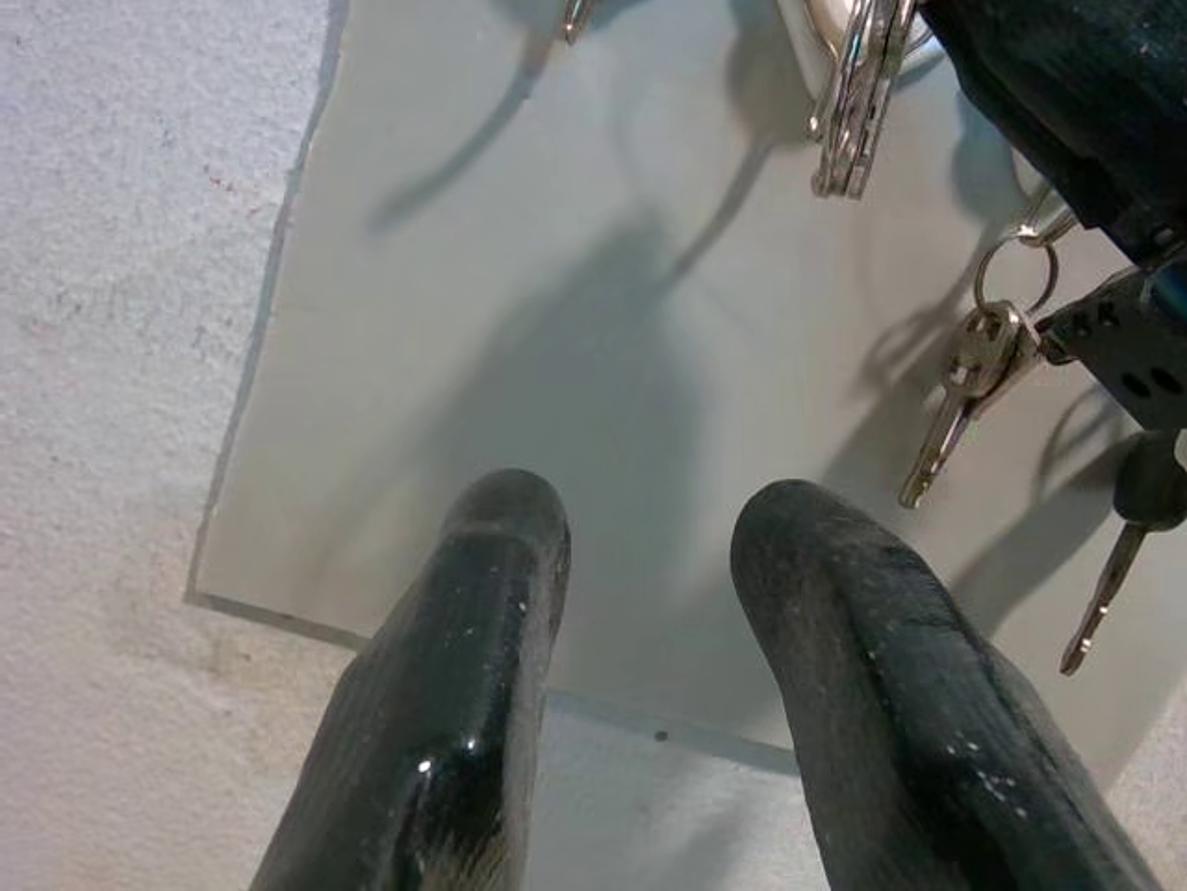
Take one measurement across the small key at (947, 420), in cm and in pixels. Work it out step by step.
Physical size ≈ 5.9 cm
Endpoints: (905, 506), (1006, 303)
Size in the image = √((1006 - 905)² + (506 - 303)²) = 227 px
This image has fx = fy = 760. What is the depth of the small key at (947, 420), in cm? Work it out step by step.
Depth = focal length × physical size / size in the image = 760 × 5.9 / 227 = 19.8 cm
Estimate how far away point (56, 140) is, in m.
0.17
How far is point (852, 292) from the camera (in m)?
0.19
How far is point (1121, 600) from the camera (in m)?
0.23
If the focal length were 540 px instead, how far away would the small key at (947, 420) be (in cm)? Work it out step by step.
Depth = focal length × physical size / size in the image = 540 × 5.9 / 227 = 14.0 cm
